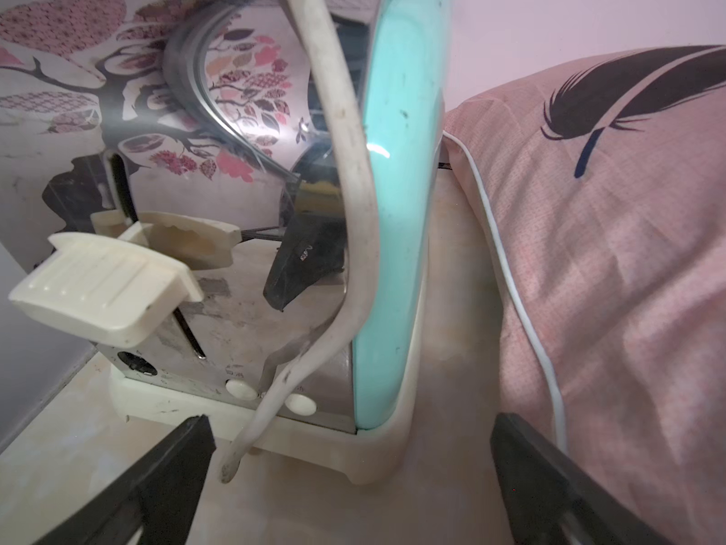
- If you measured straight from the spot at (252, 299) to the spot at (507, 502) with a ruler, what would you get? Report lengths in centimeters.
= 9.4
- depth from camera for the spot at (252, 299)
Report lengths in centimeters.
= 10.1
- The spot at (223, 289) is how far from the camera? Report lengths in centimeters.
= 9.9
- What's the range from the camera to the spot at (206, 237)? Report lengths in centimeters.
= 8.8
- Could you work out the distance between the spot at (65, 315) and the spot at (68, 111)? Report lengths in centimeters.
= 5.1
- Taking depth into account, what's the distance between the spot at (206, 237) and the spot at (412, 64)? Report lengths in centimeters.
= 7.1
